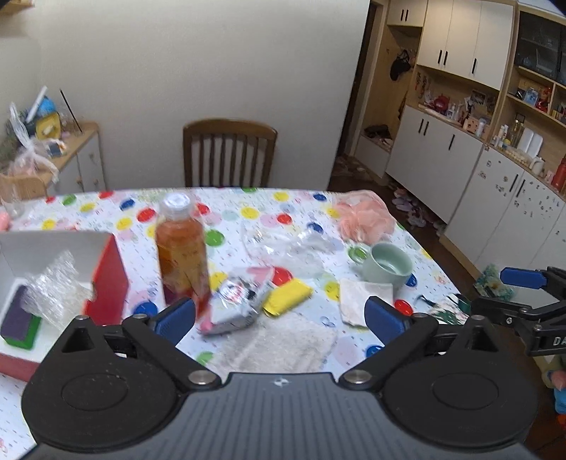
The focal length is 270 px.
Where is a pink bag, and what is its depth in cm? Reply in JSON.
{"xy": [366, 221], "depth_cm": 52.7}
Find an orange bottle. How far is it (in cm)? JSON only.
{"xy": [179, 234], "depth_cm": 27.4}
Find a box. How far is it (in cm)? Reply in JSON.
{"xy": [97, 274], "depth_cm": 25.7}
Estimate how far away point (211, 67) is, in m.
0.97
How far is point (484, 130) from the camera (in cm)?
151.0
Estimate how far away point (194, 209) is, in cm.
27.8
